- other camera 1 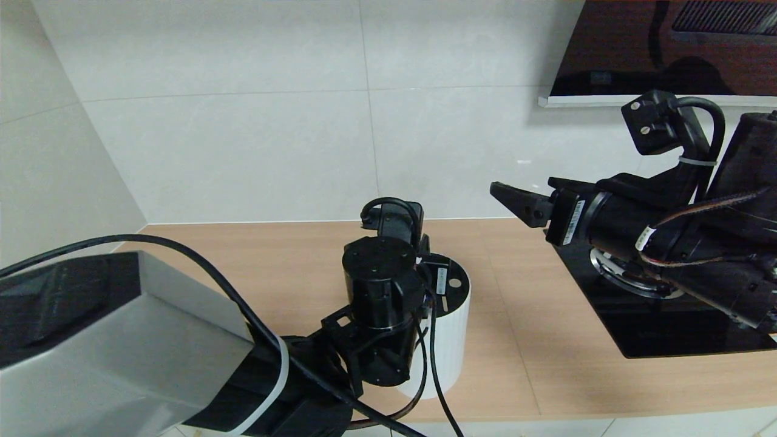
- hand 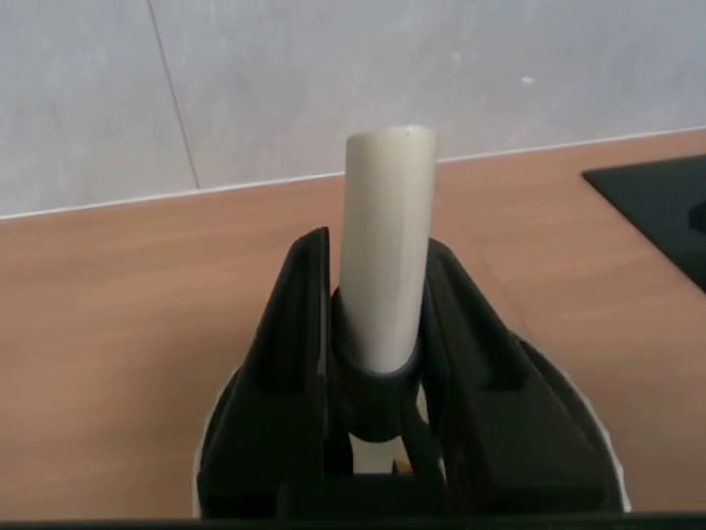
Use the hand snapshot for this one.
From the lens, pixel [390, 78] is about 60 centimetres away.
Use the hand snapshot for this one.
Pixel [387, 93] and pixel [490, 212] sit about 20 centimetres from each other.
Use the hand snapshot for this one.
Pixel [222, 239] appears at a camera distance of 54 centimetres.
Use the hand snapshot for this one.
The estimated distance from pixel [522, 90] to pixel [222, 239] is 45 centimetres.
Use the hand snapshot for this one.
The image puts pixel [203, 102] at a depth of 57 centimetres.
